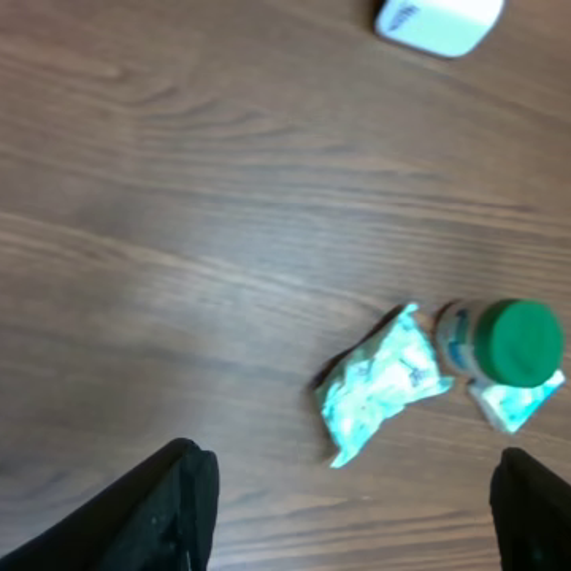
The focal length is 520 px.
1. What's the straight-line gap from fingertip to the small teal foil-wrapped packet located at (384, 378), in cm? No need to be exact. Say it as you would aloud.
thirty-one centimetres
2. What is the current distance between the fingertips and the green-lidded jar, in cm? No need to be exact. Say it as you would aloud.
thirty centimetres
